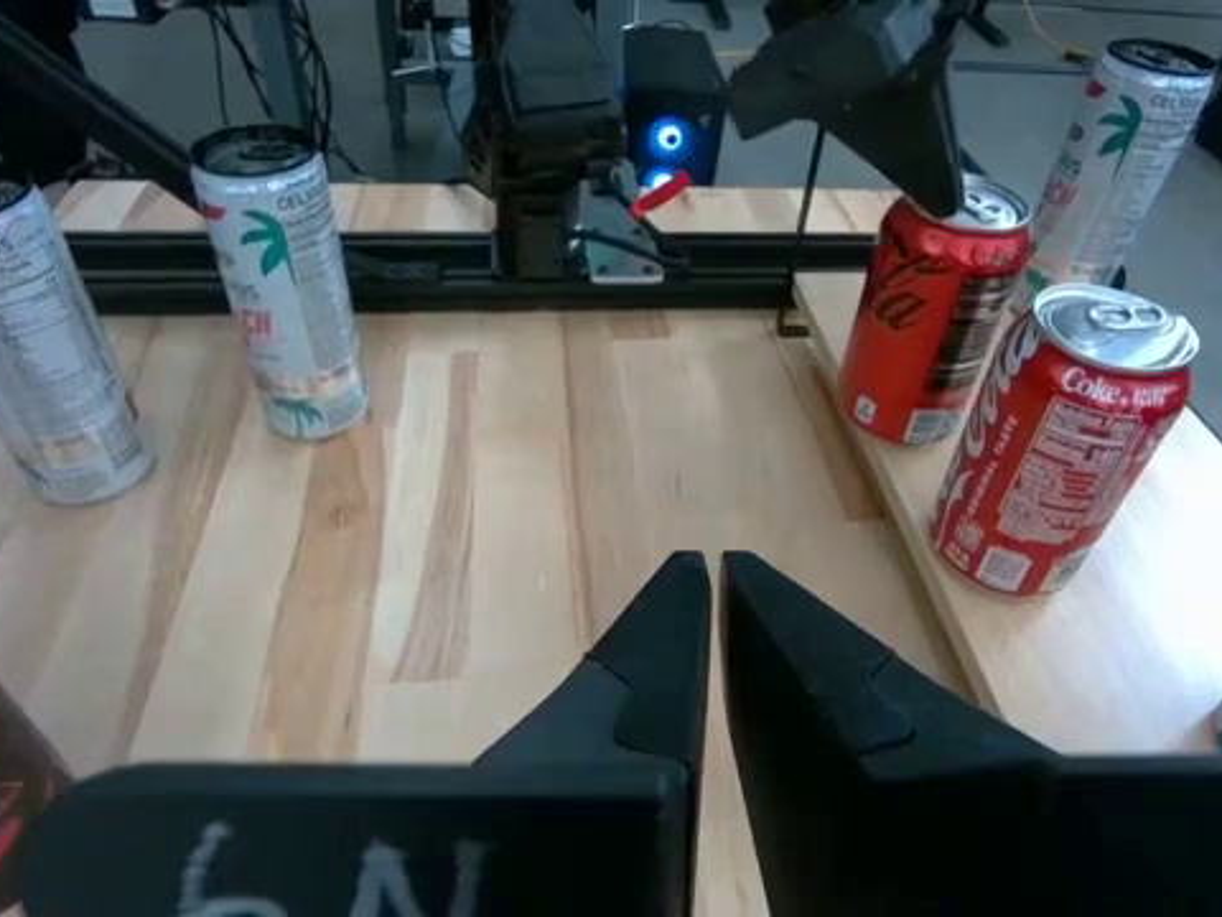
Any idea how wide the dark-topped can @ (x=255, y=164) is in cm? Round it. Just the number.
6
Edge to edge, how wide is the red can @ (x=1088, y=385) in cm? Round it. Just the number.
6
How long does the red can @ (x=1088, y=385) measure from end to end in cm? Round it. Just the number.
13
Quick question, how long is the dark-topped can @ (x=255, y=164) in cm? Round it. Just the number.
16
